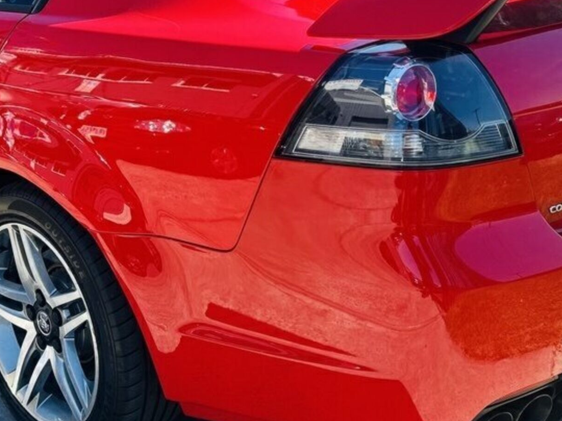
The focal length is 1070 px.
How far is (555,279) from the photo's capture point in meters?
2.23

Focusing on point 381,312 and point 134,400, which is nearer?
point 381,312

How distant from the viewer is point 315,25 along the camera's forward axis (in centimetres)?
223

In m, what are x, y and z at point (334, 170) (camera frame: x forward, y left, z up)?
(2.11, -0.10, 0.08)

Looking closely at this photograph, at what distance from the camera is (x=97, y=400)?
2.71 metres

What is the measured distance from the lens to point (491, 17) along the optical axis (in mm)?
2101

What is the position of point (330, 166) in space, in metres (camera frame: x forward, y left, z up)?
(2.12, -0.10, 0.09)

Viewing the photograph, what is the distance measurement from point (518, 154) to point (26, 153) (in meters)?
1.21

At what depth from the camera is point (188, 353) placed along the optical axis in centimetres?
247

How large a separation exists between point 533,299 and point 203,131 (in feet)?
2.49

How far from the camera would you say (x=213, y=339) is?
2.40 m

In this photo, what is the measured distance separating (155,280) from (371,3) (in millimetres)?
806

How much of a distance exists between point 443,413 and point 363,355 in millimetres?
204

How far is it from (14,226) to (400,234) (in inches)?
47.1

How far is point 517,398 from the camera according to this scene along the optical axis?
232cm

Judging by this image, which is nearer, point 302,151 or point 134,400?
point 302,151

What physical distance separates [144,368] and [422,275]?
33.6 inches

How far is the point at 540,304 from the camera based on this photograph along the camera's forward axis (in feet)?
7.29

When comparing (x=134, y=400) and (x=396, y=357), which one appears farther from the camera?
(x=134, y=400)

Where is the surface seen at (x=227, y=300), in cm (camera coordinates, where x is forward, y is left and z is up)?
(234, 12, -19)

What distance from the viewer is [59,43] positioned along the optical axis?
8.45 ft
